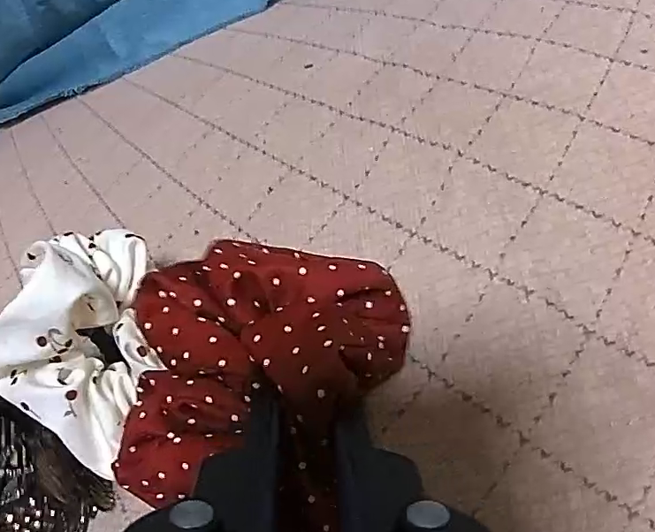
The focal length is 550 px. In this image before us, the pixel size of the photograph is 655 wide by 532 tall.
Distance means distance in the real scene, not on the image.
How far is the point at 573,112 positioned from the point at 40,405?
20.3 cm

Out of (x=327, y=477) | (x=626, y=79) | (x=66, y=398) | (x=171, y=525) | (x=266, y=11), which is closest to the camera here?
(x=171, y=525)

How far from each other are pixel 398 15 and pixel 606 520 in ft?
0.810

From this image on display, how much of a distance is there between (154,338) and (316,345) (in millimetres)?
44

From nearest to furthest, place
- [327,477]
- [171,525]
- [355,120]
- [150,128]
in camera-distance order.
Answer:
[171,525] → [327,477] → [355,120] → [150,128]

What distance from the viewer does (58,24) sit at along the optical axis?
41.5 cm

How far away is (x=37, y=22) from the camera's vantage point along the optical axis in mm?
411

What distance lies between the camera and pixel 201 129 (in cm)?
27.6

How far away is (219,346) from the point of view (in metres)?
0.132

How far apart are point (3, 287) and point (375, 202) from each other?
227mm

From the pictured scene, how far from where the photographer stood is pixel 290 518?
11.7cm

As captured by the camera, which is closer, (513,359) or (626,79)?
(513,359)

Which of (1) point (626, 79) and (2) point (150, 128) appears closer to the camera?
(1) point (626, 79)

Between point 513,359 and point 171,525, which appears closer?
point 171,525

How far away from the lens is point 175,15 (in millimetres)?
381

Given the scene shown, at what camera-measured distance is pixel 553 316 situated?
5.49 inches

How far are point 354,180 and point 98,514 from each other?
15.4 centimetres

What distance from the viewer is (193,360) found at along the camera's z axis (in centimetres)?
13.3

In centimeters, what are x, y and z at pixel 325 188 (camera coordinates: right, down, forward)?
(-0.1, -3.0, 20.8)

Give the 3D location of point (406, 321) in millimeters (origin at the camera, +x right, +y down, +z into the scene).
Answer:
(21, 15, 144)

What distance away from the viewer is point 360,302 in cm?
14.1

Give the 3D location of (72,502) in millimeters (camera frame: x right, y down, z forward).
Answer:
(-89, 84, 164)

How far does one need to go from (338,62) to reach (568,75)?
0.380 feet
